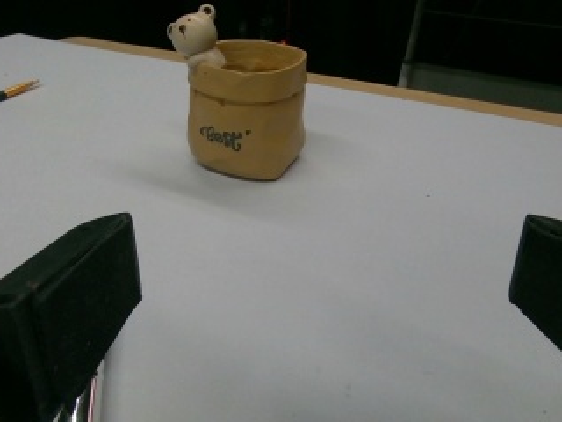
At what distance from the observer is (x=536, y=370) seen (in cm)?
16.2

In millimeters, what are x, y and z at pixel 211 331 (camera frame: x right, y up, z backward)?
(-32, -55, -175)

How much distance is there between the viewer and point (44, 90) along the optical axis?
0.411 m

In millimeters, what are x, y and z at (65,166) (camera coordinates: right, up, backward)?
(-161, 34, -287)

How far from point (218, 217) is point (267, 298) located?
0.237ft

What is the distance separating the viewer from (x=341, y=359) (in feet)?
0.540

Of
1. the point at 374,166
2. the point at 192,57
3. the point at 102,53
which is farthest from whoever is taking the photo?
the point at 102,53

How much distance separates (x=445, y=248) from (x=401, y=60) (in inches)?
65.03

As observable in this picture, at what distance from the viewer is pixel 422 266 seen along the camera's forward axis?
21.0 cm

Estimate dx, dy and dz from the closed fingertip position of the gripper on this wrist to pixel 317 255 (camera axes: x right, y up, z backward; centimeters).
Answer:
(0.9, -1.9, -10.3)

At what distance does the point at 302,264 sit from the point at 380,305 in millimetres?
46

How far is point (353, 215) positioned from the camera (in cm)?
24.5

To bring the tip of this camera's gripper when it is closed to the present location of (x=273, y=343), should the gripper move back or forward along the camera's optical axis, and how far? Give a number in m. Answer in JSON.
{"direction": "forward", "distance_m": 0.058}

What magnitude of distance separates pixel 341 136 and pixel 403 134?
0.057 metres

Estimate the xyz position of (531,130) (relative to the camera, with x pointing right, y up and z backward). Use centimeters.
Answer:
(23.6, 7.6, -35.3)

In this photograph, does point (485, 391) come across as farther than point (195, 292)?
No

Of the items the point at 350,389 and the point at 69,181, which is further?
the point at 69,181

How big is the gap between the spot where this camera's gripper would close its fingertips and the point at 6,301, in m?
0.077

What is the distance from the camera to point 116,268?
3.00 inches

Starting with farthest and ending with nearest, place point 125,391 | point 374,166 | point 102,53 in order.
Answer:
point 102,53, point 374,166, point 125,391

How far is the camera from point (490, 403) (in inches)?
5.91

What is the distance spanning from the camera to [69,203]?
25.1cm

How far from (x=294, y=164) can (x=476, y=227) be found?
0.135m

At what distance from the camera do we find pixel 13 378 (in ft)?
0.183

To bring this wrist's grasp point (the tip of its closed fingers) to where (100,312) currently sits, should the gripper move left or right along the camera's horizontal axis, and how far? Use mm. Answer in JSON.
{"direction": "left", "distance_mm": 45}

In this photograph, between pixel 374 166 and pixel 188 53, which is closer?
pixel 188 53

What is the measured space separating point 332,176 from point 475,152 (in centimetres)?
13.1
